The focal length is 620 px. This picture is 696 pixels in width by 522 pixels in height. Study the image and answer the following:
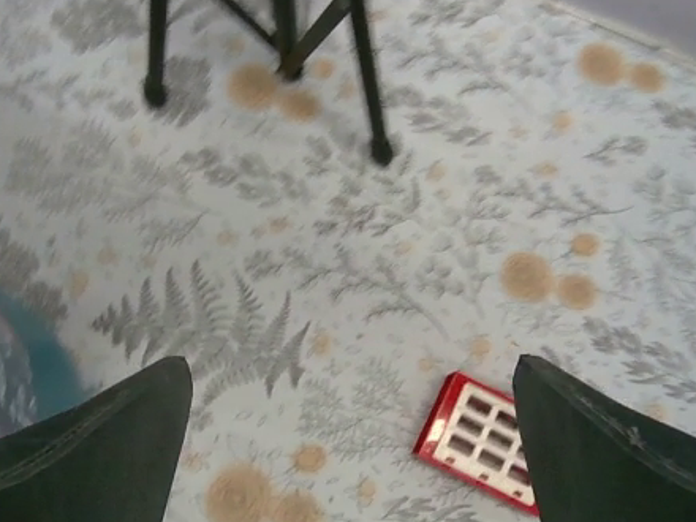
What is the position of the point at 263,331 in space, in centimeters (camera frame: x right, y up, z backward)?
(-6.2, -5.1, -45.2)

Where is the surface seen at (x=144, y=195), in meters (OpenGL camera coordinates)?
(-0.154, 0.050, -0.476)

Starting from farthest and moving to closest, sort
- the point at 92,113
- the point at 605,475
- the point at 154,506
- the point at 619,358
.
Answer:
1. the point at 92,113
2. the point at 619,358
3. the point at 154,506
4. the point at 605,475

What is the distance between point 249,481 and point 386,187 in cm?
24.0

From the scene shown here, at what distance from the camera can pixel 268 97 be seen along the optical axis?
50.4cm

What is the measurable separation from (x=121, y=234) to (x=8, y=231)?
8.3cm

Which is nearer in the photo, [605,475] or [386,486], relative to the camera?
[605,475]

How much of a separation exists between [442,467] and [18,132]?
0.403 m

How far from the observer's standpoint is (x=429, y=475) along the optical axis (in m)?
0.429

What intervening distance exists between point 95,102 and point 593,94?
404 mm

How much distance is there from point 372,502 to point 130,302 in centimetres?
22.4

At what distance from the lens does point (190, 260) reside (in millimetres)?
464

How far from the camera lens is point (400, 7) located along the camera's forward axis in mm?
533

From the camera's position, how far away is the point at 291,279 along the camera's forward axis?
46.3cm

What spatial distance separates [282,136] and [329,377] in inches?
7.54

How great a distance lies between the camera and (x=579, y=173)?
49.9 cm

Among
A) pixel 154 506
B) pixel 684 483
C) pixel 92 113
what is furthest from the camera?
pixel 92 113

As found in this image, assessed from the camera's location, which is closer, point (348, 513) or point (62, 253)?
point (348, 513)

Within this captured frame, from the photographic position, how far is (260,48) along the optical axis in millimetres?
516

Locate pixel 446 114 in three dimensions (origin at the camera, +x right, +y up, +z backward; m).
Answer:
(0.080, 0.118, -0.508)

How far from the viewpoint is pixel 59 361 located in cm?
43.6

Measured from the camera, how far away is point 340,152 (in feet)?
1.620
